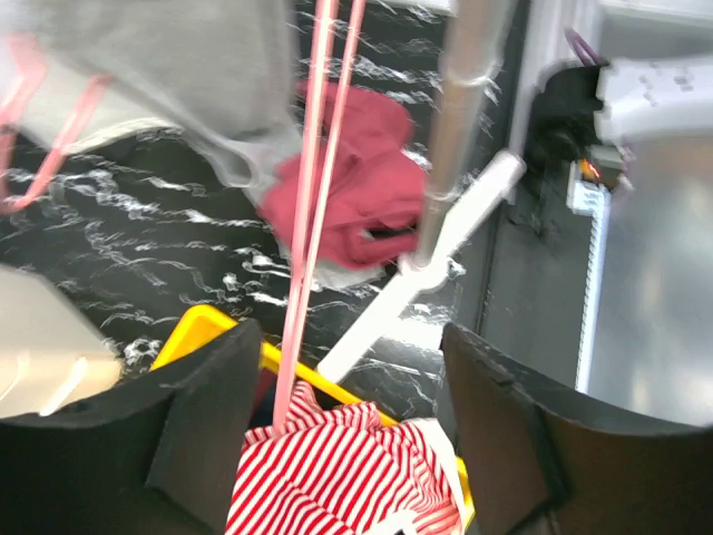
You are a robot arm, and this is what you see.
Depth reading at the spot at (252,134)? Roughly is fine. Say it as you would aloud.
Fifty-one centimetres

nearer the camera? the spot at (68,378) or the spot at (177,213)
The spot at (68,378)

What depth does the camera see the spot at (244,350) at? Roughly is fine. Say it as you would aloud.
Thirteen centimetres

